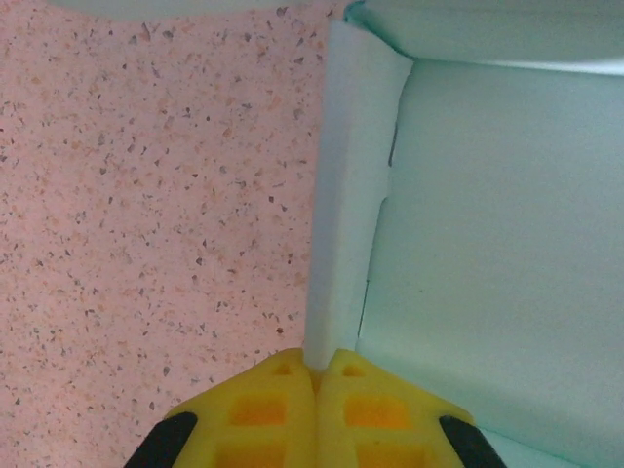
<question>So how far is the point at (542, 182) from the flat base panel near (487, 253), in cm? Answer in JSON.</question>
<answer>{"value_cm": 2.2}</answer>
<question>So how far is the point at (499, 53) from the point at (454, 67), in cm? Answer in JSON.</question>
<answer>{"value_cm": 1.2}</answer>
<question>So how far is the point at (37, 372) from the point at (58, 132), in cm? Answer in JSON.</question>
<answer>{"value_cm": 11.1}</answer>
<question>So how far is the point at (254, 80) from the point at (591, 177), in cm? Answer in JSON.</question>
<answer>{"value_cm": 9.8}</answer>
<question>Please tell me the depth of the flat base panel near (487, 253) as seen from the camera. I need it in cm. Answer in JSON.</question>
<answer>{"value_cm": 10.1}</answer>
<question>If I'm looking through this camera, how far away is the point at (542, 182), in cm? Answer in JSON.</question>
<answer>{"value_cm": 9.4}</answer>
